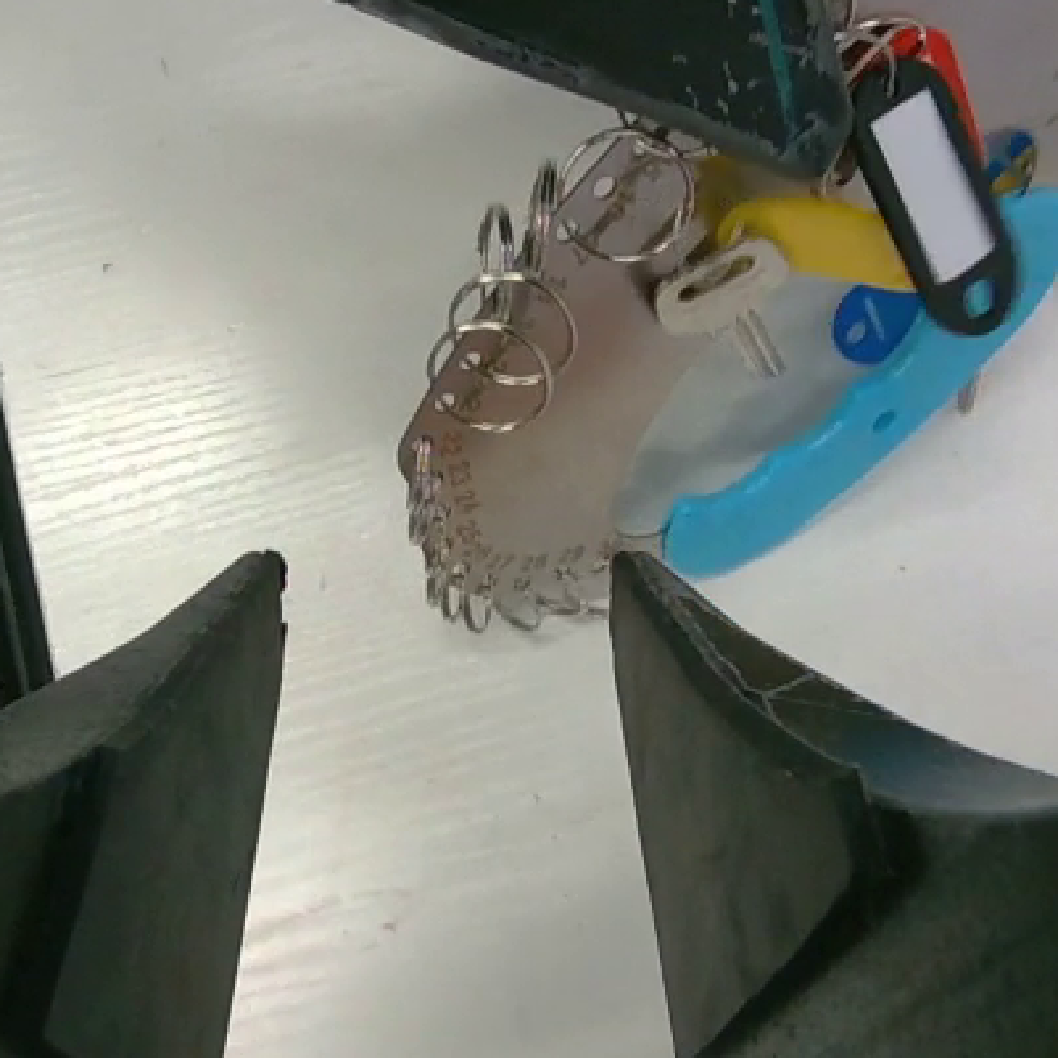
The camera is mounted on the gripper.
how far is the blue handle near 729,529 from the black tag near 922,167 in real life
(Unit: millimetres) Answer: It's about 102 millimetres.
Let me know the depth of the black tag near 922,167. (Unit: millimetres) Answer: Around 162 millimetres.
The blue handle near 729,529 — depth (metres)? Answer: Its depth is about 0.24 metres.
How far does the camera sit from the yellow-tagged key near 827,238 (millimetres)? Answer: I'd estimate 179 millimetres.
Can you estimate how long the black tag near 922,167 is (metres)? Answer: Around 0.05 metres, longest side.
